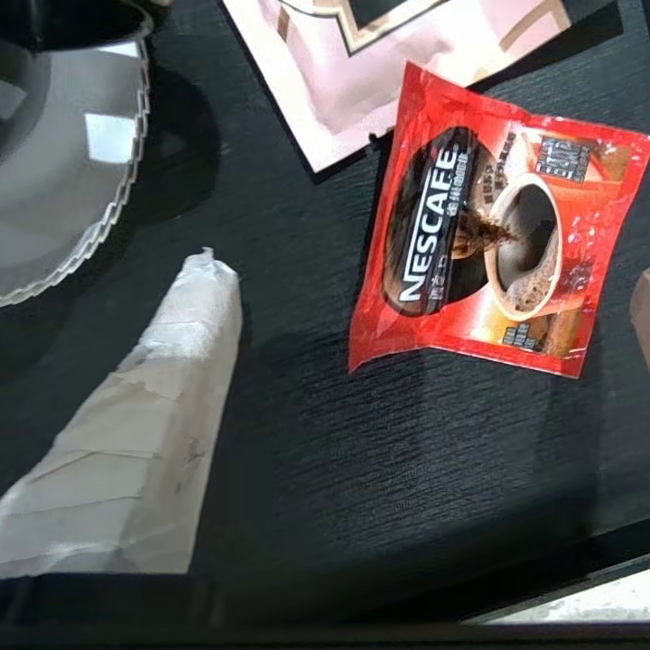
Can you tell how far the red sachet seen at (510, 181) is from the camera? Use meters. 0.136 m.
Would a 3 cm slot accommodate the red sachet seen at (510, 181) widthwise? No.
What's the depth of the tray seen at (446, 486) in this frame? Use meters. 0.154 m.
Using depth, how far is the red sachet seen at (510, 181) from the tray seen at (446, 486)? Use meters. 0.079 m.
